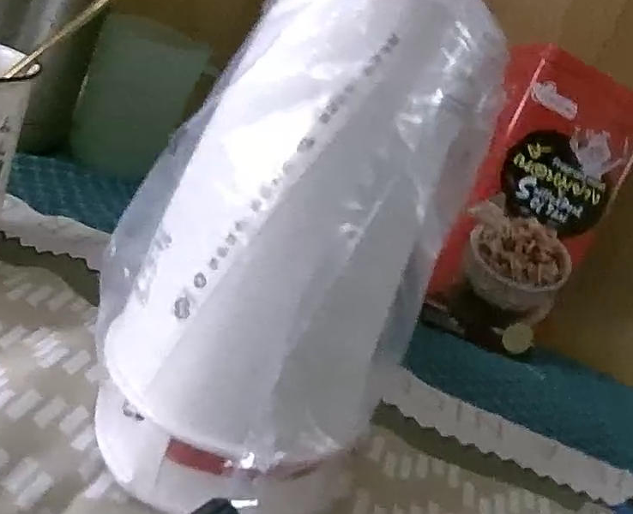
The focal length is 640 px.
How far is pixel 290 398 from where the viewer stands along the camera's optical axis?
156mm

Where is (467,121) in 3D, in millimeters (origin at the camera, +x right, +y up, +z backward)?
(35, 34, -150)

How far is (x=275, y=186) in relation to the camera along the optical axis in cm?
14.5

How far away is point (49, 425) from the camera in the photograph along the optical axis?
0.571 ft

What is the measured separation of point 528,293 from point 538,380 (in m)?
0.054

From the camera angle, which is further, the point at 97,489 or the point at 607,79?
the point at 607,79

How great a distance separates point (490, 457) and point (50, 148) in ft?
1.116

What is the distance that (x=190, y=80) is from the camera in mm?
431

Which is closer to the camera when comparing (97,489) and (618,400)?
(97,489)

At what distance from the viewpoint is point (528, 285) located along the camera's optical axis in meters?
0.371

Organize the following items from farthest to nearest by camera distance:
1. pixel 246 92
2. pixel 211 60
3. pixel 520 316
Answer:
pixel 211 60 → pixel 520 316 → pixel 246 92

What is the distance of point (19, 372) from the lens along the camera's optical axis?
189 millimetres

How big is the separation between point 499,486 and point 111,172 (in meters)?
0.324

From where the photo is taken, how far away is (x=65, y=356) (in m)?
0.206

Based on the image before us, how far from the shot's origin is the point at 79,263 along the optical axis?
0.894 feet

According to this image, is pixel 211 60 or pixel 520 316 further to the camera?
pixel 211 60

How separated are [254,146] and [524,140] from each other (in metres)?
0.245

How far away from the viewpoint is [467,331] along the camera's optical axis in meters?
0.382

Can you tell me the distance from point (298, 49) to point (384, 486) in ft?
0.482

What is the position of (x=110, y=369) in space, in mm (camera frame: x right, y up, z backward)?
(-59, -29, -170)

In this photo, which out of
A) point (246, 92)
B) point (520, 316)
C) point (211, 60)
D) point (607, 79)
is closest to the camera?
point (246, 92)

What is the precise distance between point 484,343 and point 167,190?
0.891 ft

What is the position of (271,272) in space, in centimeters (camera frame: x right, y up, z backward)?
(-1.0, -0.4, -14.8)
